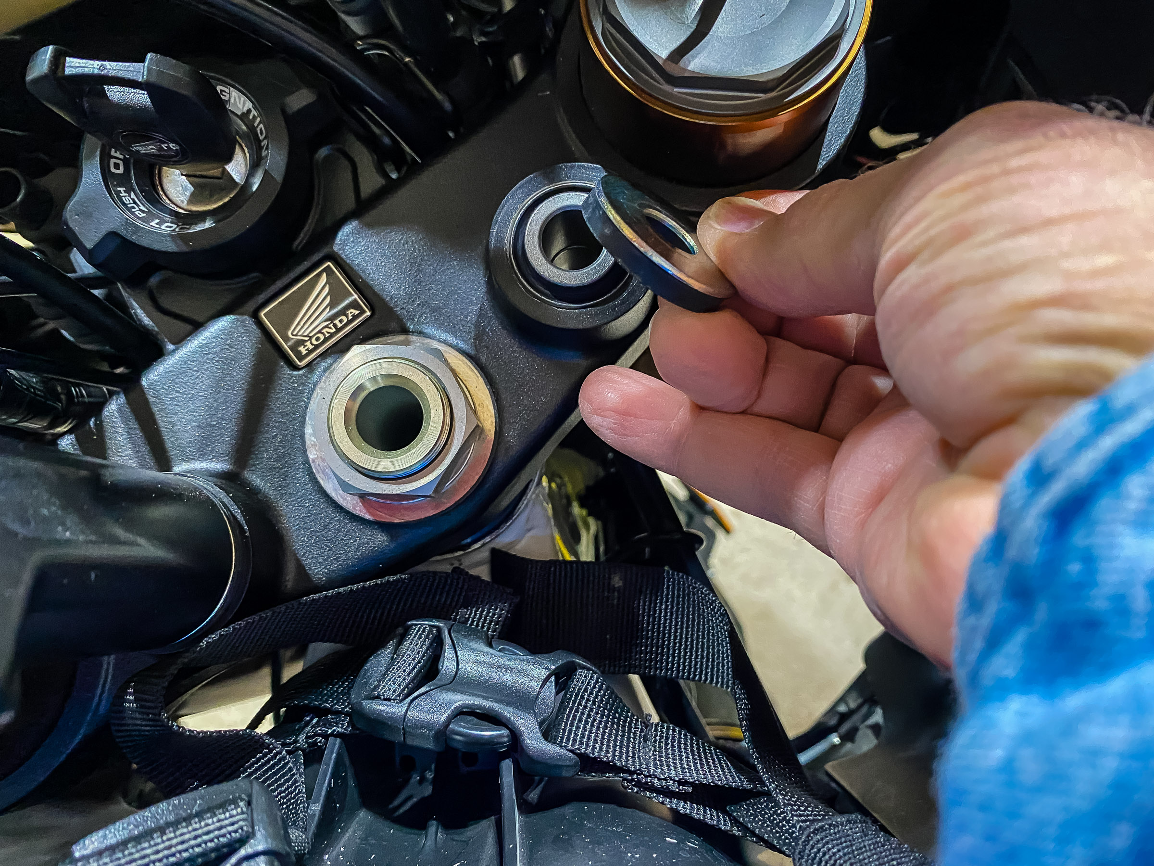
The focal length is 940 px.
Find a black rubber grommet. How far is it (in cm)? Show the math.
Position in the image: (558, 301)
Edge pixels: (511, 191), (599, 341)
Size in pixels = √((599 - 511)² + (341 - 191)²) = 174 px
True size ≈ 4.4 cm
Distance from the camera = focal length · true size / size in pixels = 940 · 4.4 / 174 = 23.8 cm
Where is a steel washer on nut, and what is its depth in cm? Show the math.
Position in the image: (402, 490)
Edge pixels: (328, 492), (480, 374)
Size in pixels = √((480 - 328)² + (492 - 374)²) = 192 px
True size ≈ 4.8 cm
Distance from the camera = focal length · true size / size in pixels = 940 · 4.8 / 192 = 23.5 cm
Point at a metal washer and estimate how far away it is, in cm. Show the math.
Position in the image: (655, 246)
Edge pixels: (592, 189), (720, 305)
Size in pixels = √((720 - 592)² + (305 - 189)²) = 173 px
True size ≈ 3.8 cm
Distance from the camera = focal length · true size / size in pixels = 940 · 3.8 / 173 = 20.6 cm
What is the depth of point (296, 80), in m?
0.247
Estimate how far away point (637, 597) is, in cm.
23.5
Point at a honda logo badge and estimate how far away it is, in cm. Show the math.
Position in the image: (314, 313)
Edge pixels: (276, 339), (352, 286)
Size in pixels = √((352 - 276)² + (339 - 286)²) = 93 px
True size ≈ 2.4 cm
Distance from the camera = focal length · true size / size in pixels = 940 · 2.4 / 93 = 24.3 cm
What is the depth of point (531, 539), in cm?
27.8
